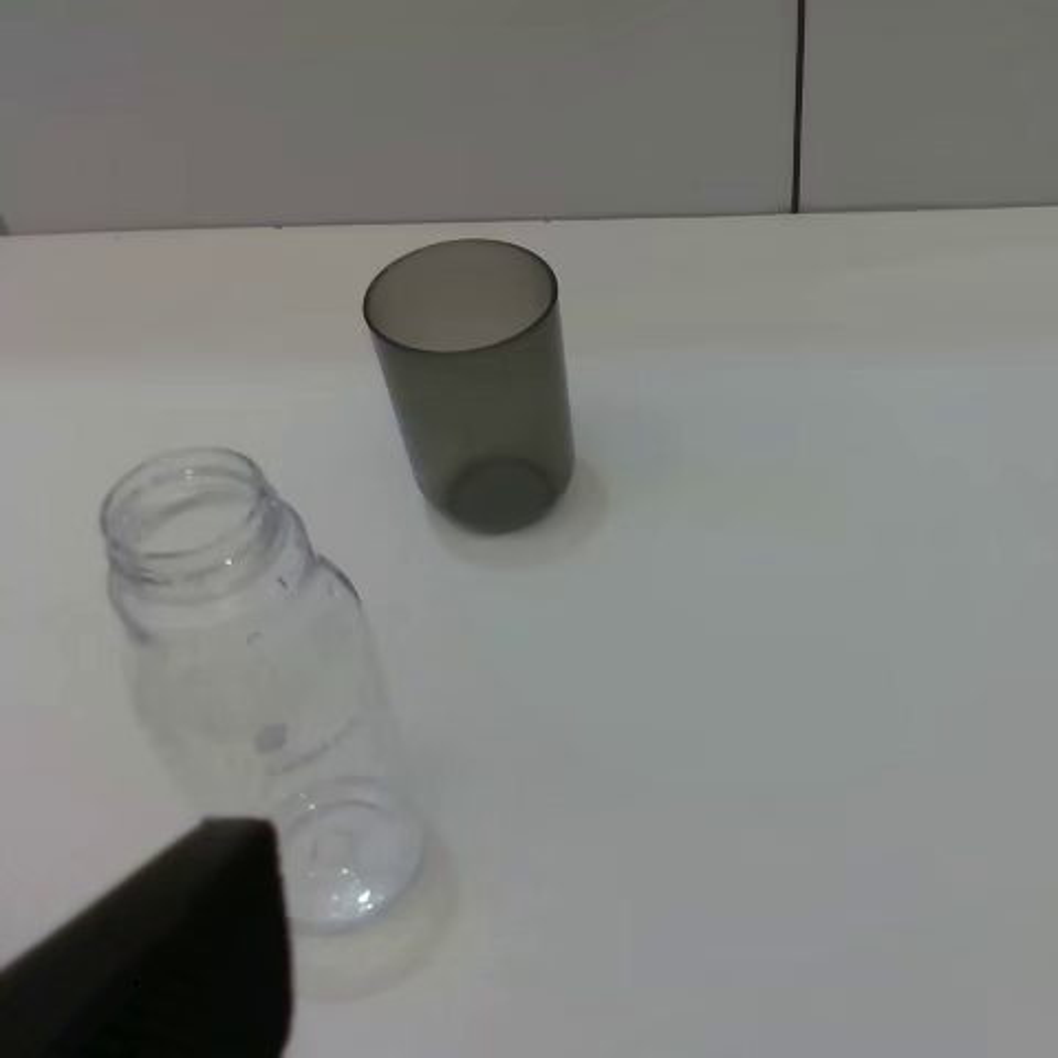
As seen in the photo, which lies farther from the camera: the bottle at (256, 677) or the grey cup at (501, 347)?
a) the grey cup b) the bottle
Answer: a)
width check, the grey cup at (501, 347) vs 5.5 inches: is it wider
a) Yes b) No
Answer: b)
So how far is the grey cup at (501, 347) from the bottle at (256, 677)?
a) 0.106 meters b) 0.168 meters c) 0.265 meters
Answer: b)
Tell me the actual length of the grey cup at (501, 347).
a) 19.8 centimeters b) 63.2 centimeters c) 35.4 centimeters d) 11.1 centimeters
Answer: d)
